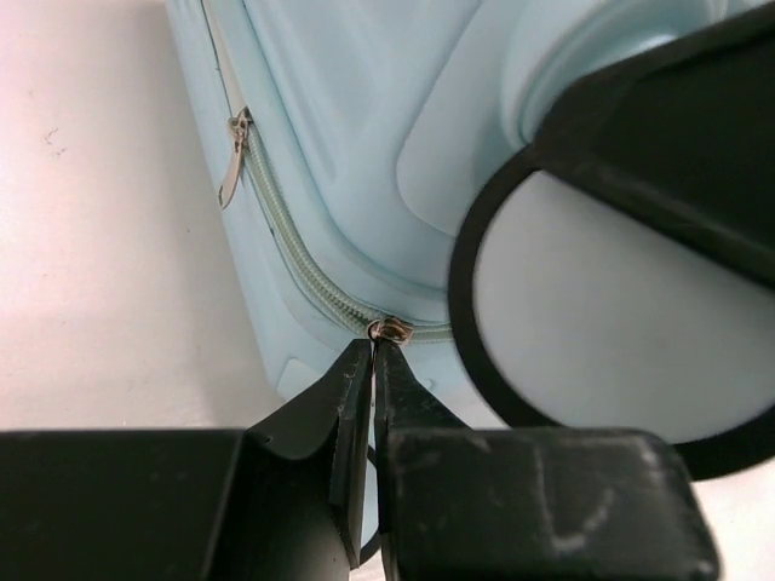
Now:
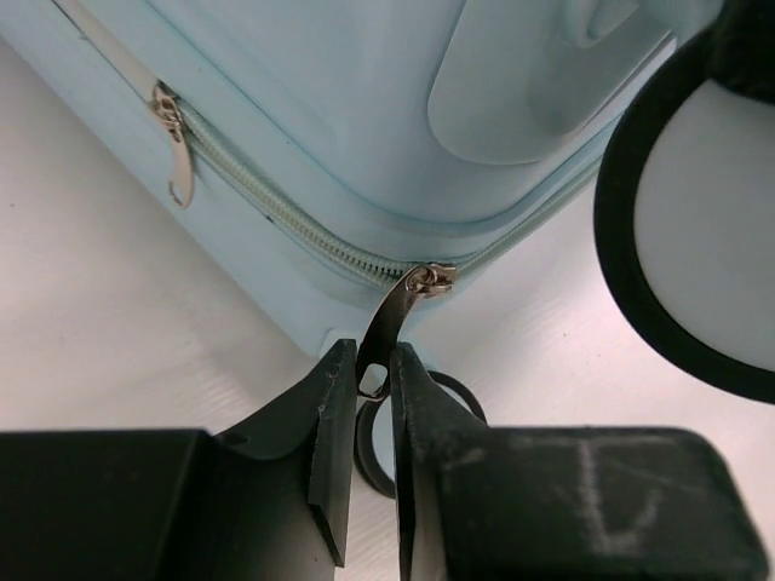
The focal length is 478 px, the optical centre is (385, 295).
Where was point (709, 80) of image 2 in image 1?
moved
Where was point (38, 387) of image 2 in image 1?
[166, 377]
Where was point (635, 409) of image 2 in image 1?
hidden
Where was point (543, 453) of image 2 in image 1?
on the gripper
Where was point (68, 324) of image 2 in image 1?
[202, 331]
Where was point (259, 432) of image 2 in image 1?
on the gripper
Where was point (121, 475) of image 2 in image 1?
on the gripper
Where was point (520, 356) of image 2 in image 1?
hidden
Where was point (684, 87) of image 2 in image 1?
moved
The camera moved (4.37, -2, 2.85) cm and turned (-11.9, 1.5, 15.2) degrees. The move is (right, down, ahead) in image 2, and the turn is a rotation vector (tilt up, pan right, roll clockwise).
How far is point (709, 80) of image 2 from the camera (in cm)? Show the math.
Match in image 1: it moved, so can't triangulate
Estimated depth ≈ 7.5 cm
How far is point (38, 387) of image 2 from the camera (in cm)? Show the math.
Match in image 1: (166, 377)
Lens distortion: small
Without the rotation = (166, 377) rotated by (11.9, -1.5, -15.2) degrees = (173, 334)
Parallax in x = 173 − 38 = 135 px
Pixels from centre = 173 − 385 = -212 px
Depth = (focal length × move right − pixels from centre × move ahead) ÷ parallax = (478 × 4.37 − (-212) × 2.85) ÷ 135 = (2088.86 − (-604.2)) ÷ 135 = 2693.06 ÷ 135 = 19.9 cm
